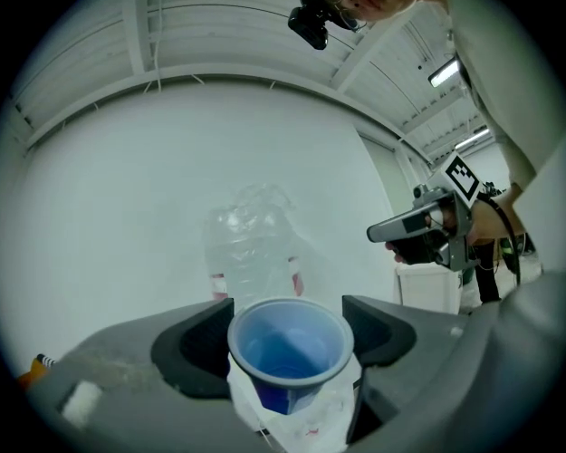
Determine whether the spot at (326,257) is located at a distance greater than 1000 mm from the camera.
no

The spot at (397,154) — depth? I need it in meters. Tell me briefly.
From where the picture was taken, the spot at (397,154) is about 2.098 m away.

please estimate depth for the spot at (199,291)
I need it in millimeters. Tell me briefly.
The camera is separated from the spot at (199,291) by 490 mm.

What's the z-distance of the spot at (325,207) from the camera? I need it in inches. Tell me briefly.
The spot at (325,207) lies at roughly 32.2 in from the camera.

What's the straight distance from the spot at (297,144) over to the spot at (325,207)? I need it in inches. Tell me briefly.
Measured in 3D, the distance from the spot at (297,144) to the spot at (325,207) is 20.0 in.

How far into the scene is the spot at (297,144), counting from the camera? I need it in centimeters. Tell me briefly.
The estimated depth of the spot at (297,144) from the camera is 89.6 cm.

